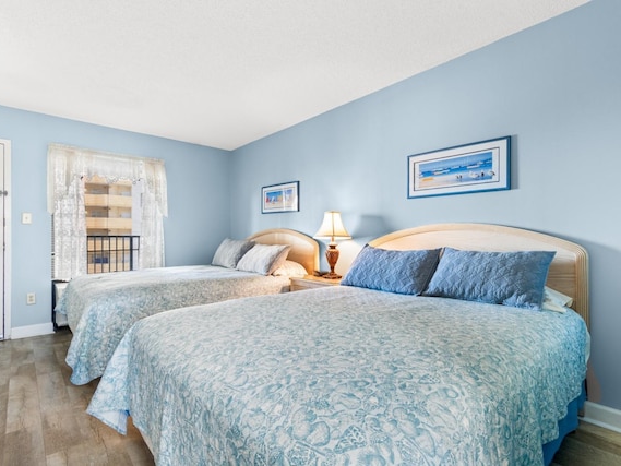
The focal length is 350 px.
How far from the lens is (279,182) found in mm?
4227

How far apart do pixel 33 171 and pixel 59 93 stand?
1029 millimetres

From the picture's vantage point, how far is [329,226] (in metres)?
3.22

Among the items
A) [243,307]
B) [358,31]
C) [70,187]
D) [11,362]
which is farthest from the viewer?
[70,187]

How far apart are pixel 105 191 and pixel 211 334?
465 inches

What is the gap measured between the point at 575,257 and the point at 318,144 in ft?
8.18

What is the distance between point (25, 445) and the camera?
170cm

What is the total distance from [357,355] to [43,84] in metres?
3.45

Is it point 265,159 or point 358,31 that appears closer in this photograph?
point 358,31

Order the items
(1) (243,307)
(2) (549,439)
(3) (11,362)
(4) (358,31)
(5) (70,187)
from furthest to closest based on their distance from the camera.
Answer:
(5) (70,187), (3) (11,362), (4) (358,31), (1) (243,307), (2) (549,439)

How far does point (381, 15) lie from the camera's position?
2.05m

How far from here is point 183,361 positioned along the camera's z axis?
1.17 meters

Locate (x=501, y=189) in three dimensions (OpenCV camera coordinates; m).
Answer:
(1.27, -0.29, 2.31)

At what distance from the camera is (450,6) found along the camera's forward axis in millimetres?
1970

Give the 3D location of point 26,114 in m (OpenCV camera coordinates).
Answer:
(-2.94, -1.23, 3.56)

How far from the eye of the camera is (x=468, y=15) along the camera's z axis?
2.07 metres

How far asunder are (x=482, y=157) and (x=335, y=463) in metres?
2.28

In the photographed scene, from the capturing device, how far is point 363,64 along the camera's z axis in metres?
2.63

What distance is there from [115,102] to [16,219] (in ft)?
5.26

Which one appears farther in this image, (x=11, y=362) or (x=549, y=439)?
(x=11, y=362)

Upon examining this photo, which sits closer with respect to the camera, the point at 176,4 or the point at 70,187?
the point at 176,4

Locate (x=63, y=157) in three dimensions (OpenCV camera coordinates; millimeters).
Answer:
(-2692, -821, 3750)

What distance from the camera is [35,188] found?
3615 mm
